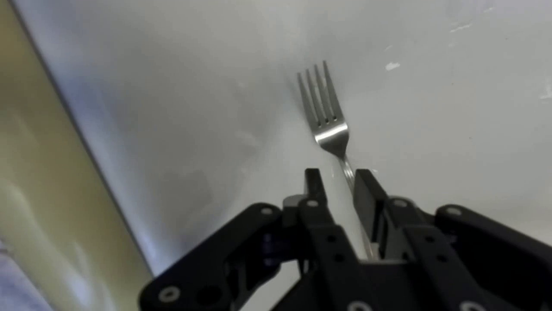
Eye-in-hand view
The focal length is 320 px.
Comparing the point at (423, 259) and the point at (488, 79), the smaller distance from the camera belongs to the point at (423, 259).
Between the point at (399, 203) and the point at (164, 27), the object deeper in the scene is the point at (164, 27).
From the lens, the point at (152, 78) is about 23 centimeters away.
The point at (348, 52) appears at a camera distance of 22 centimeters.
